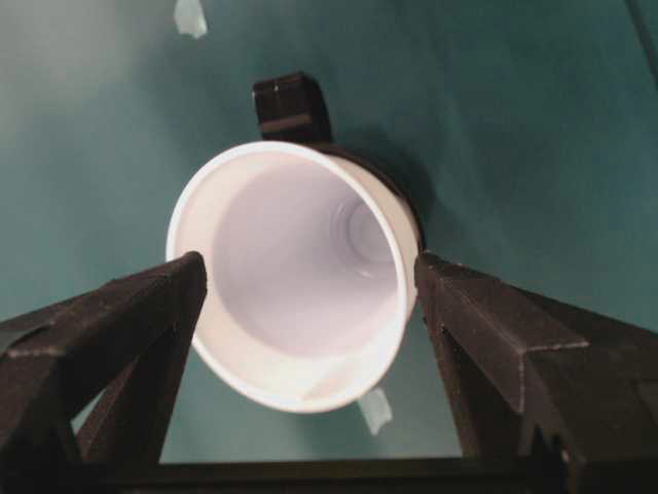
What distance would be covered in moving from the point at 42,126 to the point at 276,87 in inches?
5.09

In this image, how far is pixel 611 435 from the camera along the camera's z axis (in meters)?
0.073

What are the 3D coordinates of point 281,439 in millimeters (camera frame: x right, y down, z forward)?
(-19, 81, 298)

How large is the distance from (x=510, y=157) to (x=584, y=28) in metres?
0.054

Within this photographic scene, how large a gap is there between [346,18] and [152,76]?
0.275ft

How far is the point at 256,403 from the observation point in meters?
0.297

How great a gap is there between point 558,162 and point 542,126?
0.015 metres

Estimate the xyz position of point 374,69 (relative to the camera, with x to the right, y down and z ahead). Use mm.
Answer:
(20, -74, 262)

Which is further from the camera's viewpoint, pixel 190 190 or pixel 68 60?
pixel 68 60

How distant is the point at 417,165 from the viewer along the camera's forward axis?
0.267m

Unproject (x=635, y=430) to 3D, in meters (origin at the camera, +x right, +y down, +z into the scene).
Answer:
(0.034, 0.019, 0.074)

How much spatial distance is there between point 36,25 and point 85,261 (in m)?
0.102

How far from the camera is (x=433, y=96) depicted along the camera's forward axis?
0.856 feet

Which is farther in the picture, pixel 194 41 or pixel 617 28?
pixel 194 41

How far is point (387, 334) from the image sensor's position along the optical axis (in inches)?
8.34

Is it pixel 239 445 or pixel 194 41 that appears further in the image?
pixel 239 445

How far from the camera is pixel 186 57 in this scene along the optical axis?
0.897 ft

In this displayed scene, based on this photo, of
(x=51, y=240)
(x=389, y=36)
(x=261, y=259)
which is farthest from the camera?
(x=51, y=240)

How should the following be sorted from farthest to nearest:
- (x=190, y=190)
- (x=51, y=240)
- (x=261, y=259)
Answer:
(x=51, y=240) → (x=261, y=259) → (x=190, y=190)

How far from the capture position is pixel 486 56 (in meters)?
0.255

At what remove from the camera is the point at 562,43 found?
0.820 ft

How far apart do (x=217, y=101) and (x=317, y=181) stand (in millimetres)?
70

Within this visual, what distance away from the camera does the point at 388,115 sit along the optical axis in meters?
0.265
